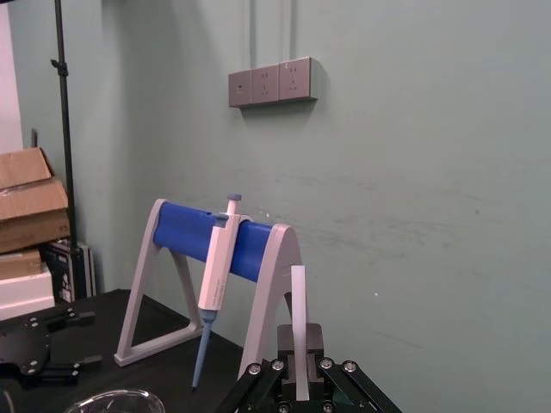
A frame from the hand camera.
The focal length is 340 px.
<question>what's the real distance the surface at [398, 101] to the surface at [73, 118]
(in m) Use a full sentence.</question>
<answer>The estimated distance from the surface at [73, 118] to the surface at [398, 101] is 1.55 m.</answer>
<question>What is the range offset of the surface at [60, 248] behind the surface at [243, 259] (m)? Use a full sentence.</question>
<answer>Depth-wise, the surface at [60, 248] exceeds the surface at [243, 259] by 1.17 m.</answer>
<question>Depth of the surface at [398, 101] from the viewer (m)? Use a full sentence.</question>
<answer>The range from the camera to the surface at [398, 101] is 0.67 m.</answer>
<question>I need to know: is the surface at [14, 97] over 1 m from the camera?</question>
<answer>Yes.</answer>
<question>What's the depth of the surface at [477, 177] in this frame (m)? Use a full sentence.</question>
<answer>The surface at [477, 177] has a depth from the camera of 0.59 m.</answer>
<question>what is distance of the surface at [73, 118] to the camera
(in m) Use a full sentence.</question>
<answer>The surface at [73, 118] appears at a camera distance of 1.60 m.</answer>
